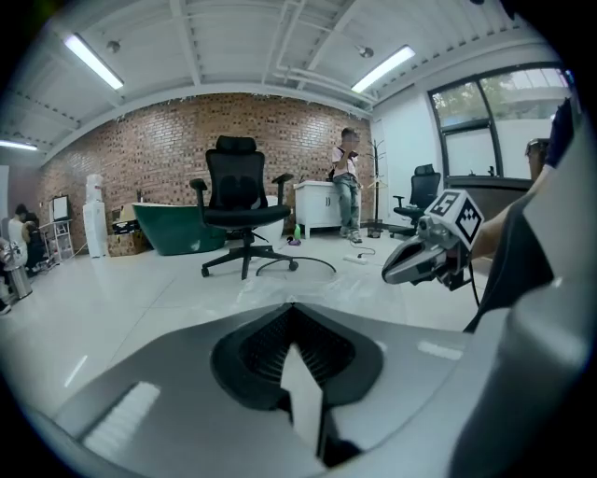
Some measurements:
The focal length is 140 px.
Please estimate how far the person @ <347, 184> lies from pixel <419, 202>. Measure in metres.
The person @ <347, 184> and pixel <419, 202> sit about 1.2 meters from each other.
What is the distance between the camera and pixel <392, 219>? Measure in metres.
Pixel <392, 219> lies at roughly 2.4 meters from the camera.
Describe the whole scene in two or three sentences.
A wide fisheye view shows a bright indoor room with a glossy white floor, a brick wall and long ceiling lights. Black office chairs, a dark green tub and a white cabinet stand in the room, and a person is by the cabinet. In the foreground are grey gripper parts, with another gripper bearing a black-and-white marker on the right.
How much distance separates the camera from the person @ <347, 184>? Measure in metres.
The distance from the camera to the person @ <347, 184> is 1.7 meters.
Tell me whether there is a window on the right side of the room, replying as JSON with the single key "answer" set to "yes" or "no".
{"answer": "yes"}
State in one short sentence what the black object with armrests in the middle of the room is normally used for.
It is an office chair, normally used for sitting at a desk.
Depth of pixel <256, 113> minus depth of pixel <172, 261>? Measure in metres.
Along the viewing axis, pixel <256, 113> lies beyond pixel <172, 261> by 0.7 meters.
